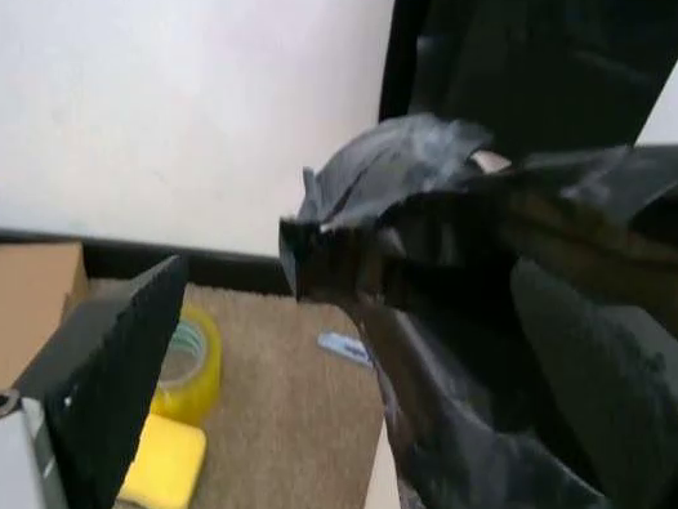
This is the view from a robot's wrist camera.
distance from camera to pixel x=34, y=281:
48.7 cm.
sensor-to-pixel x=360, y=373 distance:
57.7 cm.
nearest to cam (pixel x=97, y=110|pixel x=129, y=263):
Pixel x=97, y=110.
